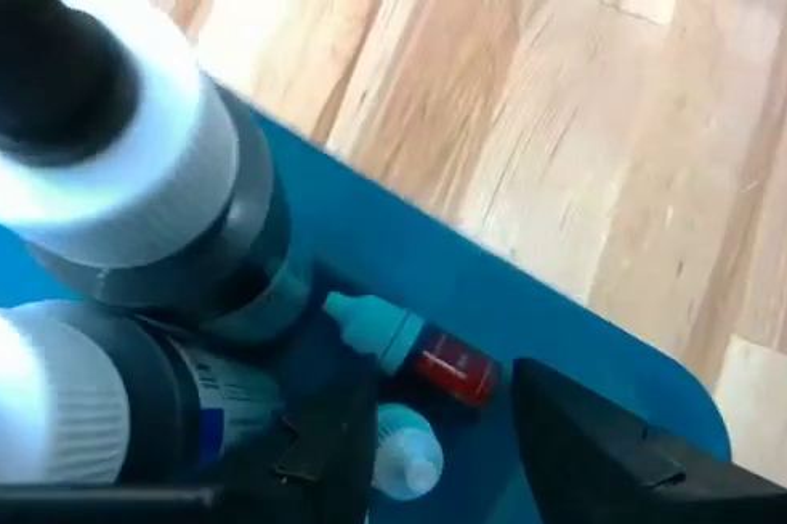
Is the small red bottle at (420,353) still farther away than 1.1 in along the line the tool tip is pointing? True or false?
False.
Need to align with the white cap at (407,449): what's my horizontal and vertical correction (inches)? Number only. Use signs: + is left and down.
+0.4, +0.5
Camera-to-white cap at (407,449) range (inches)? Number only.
4.3
